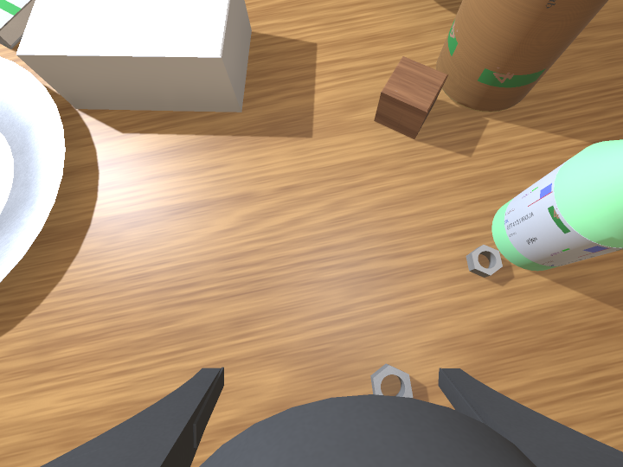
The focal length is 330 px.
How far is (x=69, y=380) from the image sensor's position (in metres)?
0.19

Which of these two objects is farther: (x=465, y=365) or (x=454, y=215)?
(x=454, y=215)

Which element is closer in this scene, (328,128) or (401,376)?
(401,376)

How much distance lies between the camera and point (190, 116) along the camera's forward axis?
23.8 centimetres

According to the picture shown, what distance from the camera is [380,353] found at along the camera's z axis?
190mm

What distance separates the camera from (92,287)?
206 millimetres

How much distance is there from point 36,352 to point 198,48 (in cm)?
20.1

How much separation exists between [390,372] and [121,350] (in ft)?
0.51

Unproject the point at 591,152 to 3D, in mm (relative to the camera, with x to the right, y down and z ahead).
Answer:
(119, -34, 142)

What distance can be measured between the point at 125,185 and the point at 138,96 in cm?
6.1

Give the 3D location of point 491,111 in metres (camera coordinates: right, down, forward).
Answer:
(0.122, -0.083, 0.226)

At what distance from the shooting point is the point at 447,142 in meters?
0.23

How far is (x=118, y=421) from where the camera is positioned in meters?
0.18

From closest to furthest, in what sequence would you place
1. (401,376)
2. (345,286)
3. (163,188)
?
(401,376), (345,286), (163,188)

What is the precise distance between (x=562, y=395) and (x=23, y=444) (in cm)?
29.5

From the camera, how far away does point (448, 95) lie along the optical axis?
0.758 ft

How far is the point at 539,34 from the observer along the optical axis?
6.60 inches
